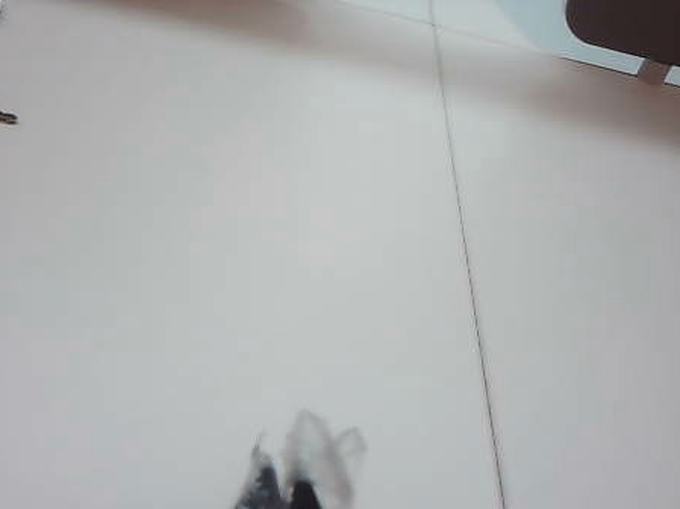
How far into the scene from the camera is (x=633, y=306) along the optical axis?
350 mm

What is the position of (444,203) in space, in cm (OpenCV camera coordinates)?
(5.9, -2.8, 38.3)

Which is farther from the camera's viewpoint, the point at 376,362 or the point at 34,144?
the point at 34,144

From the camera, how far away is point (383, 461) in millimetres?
248

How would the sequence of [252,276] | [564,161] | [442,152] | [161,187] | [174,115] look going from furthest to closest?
[564,161]
[442,152]
[174,115]
[161,187]
[252,276]

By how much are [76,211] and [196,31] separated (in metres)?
0.22

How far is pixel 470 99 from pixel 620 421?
0.28 meters

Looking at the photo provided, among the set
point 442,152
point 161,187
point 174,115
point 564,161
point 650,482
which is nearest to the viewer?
point 650,482

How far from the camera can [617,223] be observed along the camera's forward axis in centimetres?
40.8

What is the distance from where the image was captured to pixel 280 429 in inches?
9.79

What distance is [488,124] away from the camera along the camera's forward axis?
0.47m

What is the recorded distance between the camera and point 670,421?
0.29 m

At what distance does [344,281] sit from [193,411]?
0.10 meters

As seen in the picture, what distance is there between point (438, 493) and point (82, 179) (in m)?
0.21

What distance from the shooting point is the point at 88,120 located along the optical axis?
36.8 centimetres

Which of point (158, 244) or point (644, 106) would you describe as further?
point (644, 106)

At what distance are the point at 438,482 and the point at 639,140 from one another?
35.9cm

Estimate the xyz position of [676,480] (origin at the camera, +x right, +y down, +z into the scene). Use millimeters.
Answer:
(130, 87, 271)

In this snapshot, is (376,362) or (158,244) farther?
(158,244)

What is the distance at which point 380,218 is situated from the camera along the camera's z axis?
35.8 cm

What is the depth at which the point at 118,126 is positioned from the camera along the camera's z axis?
368 mm

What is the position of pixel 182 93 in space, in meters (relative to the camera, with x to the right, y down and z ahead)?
(-0.095, -0.097, 0.410)

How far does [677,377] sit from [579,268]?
73mm
